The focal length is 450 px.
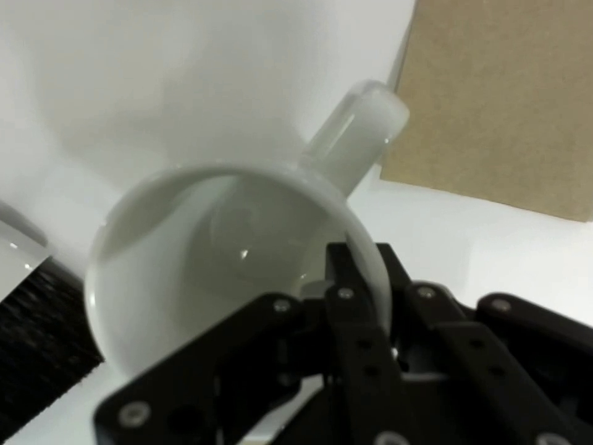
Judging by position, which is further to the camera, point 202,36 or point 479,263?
point 479,263

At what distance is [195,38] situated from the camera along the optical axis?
0.676 ft

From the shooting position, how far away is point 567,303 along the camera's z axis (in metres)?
0.237

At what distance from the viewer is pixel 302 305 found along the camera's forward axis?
122 mm

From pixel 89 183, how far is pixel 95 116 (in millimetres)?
35

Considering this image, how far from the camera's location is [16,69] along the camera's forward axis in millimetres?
214

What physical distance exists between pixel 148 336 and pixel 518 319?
0.120 m

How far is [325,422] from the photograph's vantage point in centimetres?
8.4

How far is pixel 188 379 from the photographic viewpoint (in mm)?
92

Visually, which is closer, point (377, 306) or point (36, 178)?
point (377, 306)

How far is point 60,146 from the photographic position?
226 mm

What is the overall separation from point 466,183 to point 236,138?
111mm

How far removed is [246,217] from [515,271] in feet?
0.450

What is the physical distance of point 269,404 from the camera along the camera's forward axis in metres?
0.116

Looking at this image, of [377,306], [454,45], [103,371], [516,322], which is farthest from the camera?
[103,371]

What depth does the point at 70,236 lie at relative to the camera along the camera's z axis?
0.793ft

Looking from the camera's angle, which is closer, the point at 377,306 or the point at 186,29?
the point at 377,306

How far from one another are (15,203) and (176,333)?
13.2 centimetres

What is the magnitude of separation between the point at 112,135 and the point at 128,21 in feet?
0.177

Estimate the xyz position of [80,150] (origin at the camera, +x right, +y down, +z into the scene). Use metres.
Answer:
(-0.110, -0.037, 0.226)

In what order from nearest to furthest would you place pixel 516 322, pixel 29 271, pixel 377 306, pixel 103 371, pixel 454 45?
pixel 516 322 → pixel 377 306 → pixel 454 45 → pixel 29 271 → pixel 103 371

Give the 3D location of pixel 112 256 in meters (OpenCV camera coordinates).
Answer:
(-0.063, 0.012, 0.153)

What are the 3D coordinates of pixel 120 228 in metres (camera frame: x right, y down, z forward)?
(-0.059, 0.002, 0.150)
